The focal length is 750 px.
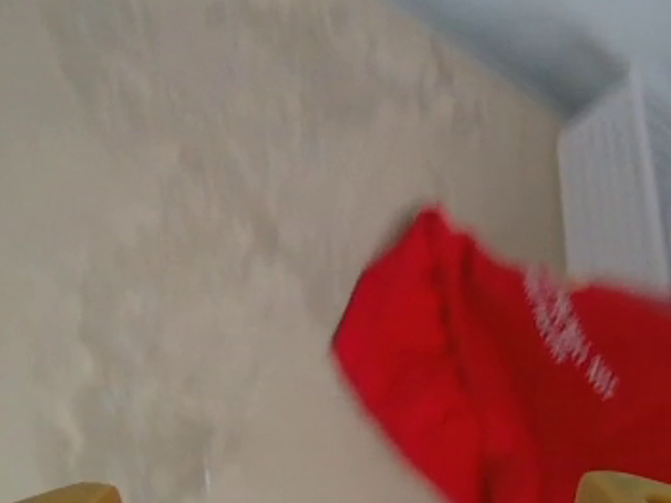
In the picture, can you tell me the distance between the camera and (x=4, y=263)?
32.2 centimetres

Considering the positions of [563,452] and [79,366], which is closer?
[79,366]

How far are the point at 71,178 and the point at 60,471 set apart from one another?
0.14 metres

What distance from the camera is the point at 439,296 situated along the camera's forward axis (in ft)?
1.69

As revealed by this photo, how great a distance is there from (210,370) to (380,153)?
0.22 meters

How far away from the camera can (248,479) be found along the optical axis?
383mm

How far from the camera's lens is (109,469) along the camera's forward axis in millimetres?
332

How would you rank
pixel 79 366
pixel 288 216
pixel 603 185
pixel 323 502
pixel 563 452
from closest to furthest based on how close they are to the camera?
pixel 79 366
pixel 323 502
pixel 288 216
pixel 563 452
pixel 603 185

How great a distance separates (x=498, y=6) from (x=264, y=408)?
51.0 cm

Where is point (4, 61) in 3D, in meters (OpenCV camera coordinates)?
(-0.155, -0.089, 0.344)

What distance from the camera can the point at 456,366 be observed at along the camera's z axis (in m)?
0.51

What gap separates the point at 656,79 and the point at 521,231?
0.676 feet

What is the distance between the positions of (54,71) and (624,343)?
367mm

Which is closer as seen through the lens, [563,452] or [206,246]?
[206,246]

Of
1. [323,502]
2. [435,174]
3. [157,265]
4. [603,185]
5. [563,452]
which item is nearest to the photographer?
[157,265]

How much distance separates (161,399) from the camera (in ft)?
1.18

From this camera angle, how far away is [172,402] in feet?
1.19

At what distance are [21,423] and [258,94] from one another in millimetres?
240

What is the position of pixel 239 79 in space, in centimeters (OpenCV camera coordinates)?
(-5.9, -10.5, 45.1)

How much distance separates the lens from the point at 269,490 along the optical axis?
0.39 meters

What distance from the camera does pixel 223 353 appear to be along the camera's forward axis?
1.285 ft

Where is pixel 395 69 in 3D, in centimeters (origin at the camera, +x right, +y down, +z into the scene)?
(4.7, -14.1, 57.3)
